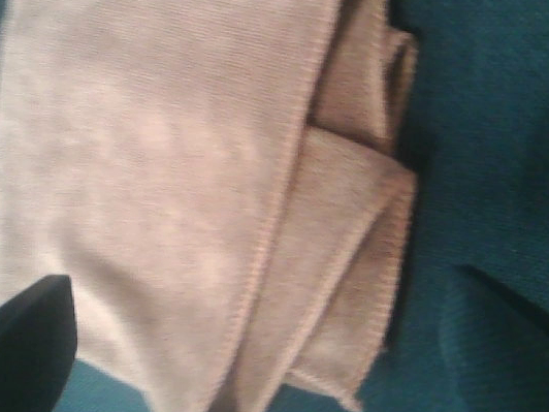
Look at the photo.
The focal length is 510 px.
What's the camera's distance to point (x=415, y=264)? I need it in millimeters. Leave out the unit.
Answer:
185
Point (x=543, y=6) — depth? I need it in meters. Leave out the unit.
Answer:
0.154
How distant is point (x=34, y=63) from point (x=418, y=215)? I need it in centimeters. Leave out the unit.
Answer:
18.1
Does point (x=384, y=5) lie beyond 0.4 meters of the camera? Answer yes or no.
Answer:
No
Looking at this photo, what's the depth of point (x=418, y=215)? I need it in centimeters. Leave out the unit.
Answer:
18.1
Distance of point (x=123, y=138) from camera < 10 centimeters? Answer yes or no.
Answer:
No
